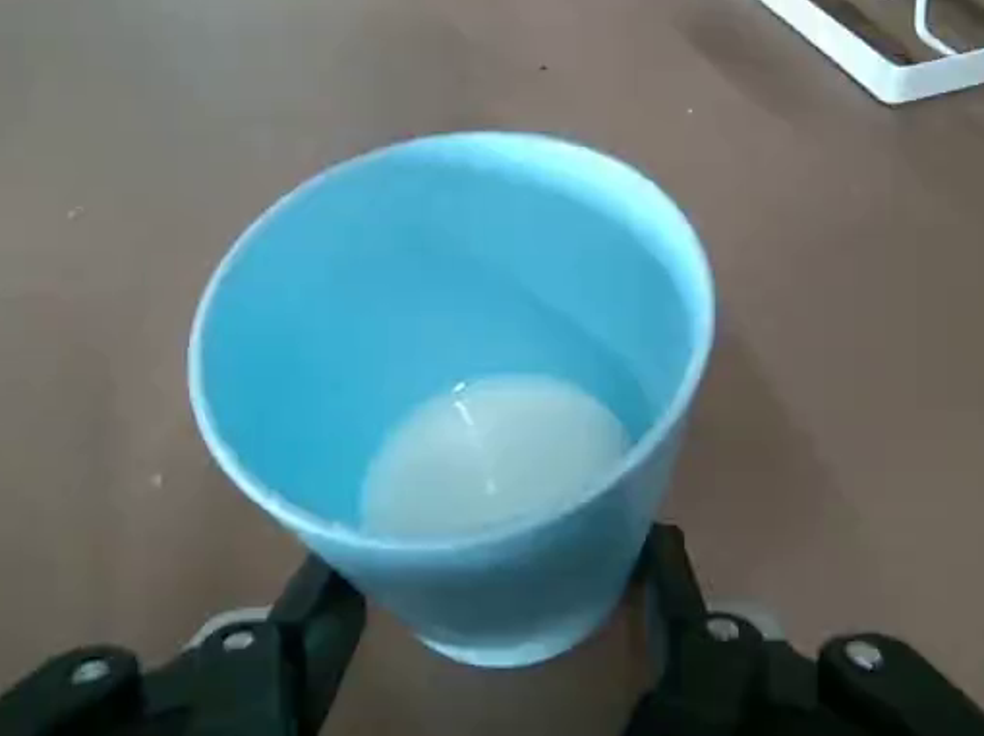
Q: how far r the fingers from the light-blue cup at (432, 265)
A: 0.062 m.
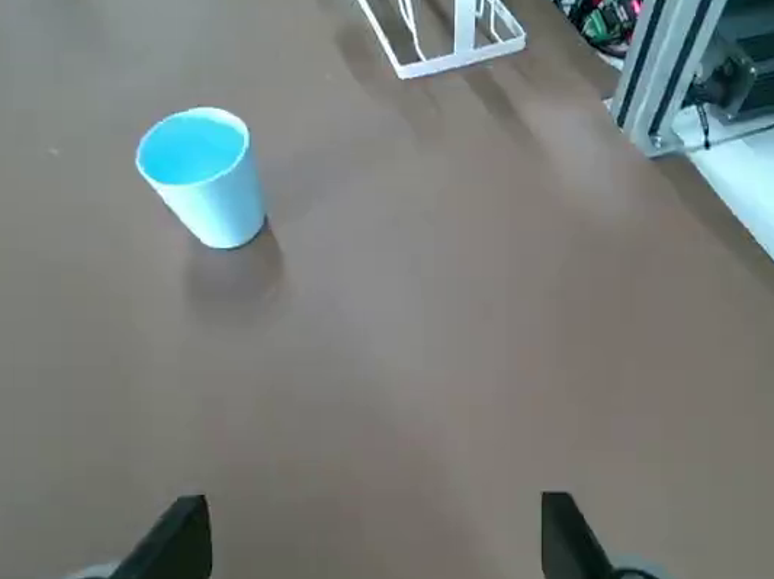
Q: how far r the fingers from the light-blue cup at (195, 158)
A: 0.356 m.
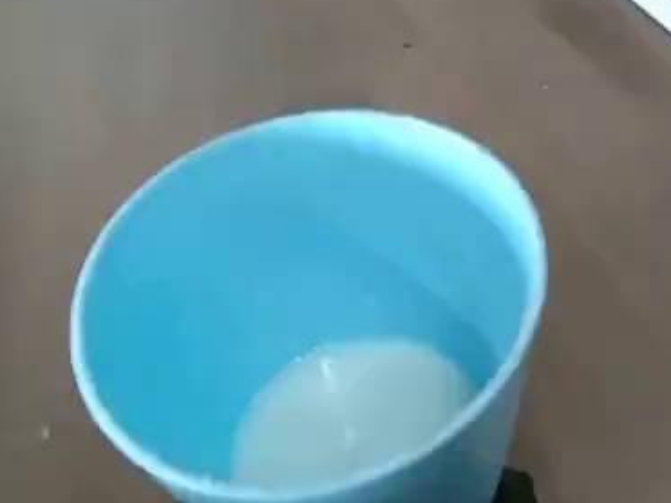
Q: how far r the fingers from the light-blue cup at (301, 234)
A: 0.061 m.
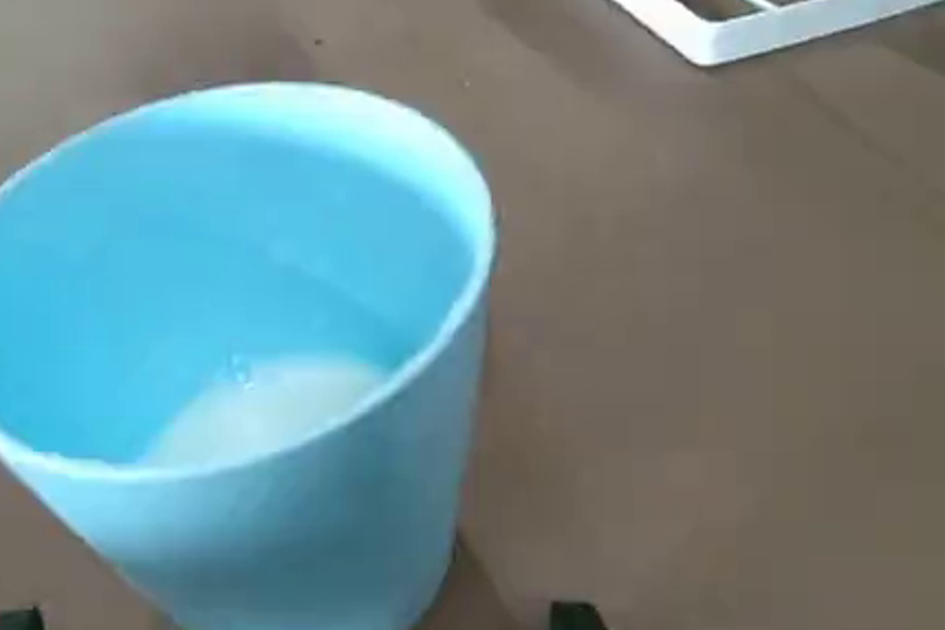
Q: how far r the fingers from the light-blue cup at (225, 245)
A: 0.069 m.
